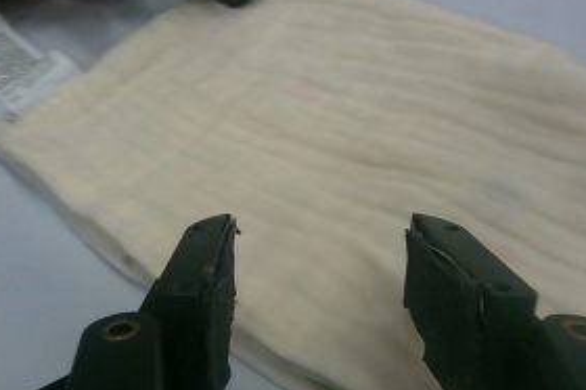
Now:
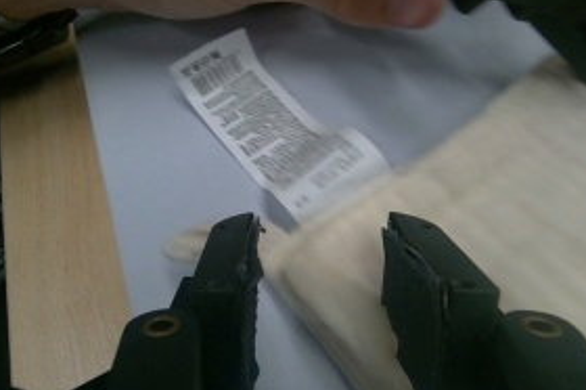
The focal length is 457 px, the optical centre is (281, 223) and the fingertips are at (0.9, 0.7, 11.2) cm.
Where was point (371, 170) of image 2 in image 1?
[64, 72]
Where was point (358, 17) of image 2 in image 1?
out of view
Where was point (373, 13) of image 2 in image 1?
out of view
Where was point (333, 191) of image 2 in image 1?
[39, 89]
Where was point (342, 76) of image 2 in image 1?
[74, 28]
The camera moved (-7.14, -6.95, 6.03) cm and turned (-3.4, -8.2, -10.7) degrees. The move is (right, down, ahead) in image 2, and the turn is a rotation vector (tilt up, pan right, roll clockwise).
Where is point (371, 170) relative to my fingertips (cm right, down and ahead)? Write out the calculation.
Same point in image 1: (64, 72)
Lens distortion: small
With the camera's turn undone = (64, 72) rotated by (3.4, 8.2, 10.7) degrees = (168, 19)
Shift in x = 168 − 371 = -203 px
Pixels from centre = 168 − 281 = -113 px
Depth = (focal length × move right − pixels from centre × move ahead) ÷ shift = (457 × (-7.14) − (-113) × 6.03) ÷ (-203) = (-3262.98 − (-681.39)) ÷ (-203) = -2581.59 ÷ (-203) = 12.7 cm
Right of the camera = (x − centre x) × depth ÷ focal length = (371 − 281) × 12.7 ÷ 457 = 2.5 cm
Down from the camera = (y − centre y) × depth ÷ focal length = (170 − 223) × 12.7 ÷ 457 = -1.5 cm
From the fingertips = (right, down, depth) − fingertips = (2.5, -1.5, 12.7) − (0.9, 0.7, 11.2) = (1.6, -2.2, 1.5) cm
Between the fingers? no
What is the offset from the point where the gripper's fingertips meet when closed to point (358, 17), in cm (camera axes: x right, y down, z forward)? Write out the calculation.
Same point in image 1: out of view, so can't triangulate
Depth ≈ 13.7 cm
Right of the camera = (x − centre x) × depth ÷ focal length = (358 − 281) × 13.7 ÷ 457 = 2.3 cm
Down from the camera = (y − centre y) × depth ÷ focal length = (17 − 223) × 13.7 ÷ 457 = -6.2 cm
From the fingertips = (right, down, depth) − fingertips = (2.3, -6.2, 13.7) − (0.9, 0.7, 11.2) = (1.4, -6.9, 2.5) cm
Between the fingers? no
